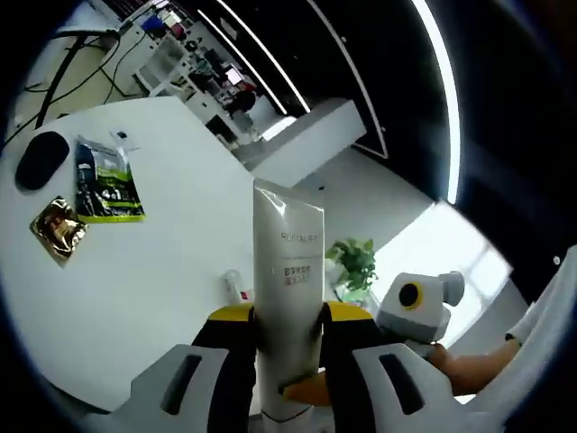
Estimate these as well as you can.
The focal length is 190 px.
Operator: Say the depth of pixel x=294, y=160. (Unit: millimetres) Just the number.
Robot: 3051
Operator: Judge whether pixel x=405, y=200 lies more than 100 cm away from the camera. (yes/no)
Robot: yes
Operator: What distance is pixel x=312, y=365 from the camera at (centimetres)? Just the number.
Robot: 8.4
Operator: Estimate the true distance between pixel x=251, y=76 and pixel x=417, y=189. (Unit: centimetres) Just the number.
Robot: 485.7
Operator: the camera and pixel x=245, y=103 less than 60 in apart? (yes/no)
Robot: no
